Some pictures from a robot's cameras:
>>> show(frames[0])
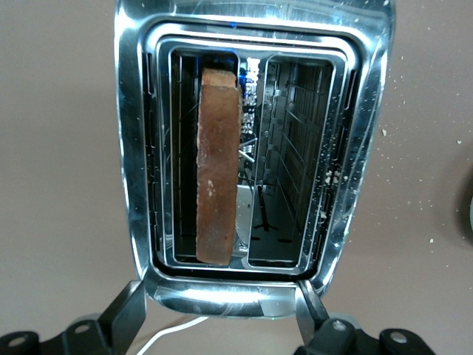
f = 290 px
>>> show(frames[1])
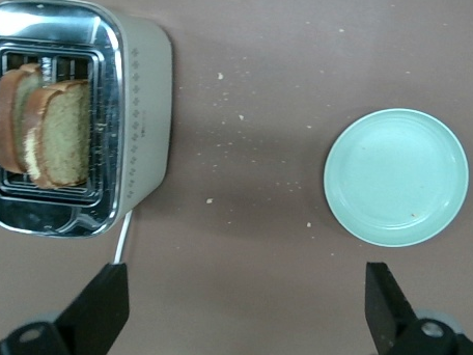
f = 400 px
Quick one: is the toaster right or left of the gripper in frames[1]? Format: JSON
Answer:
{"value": "left"}
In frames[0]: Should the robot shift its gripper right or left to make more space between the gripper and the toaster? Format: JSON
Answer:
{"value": "left"}
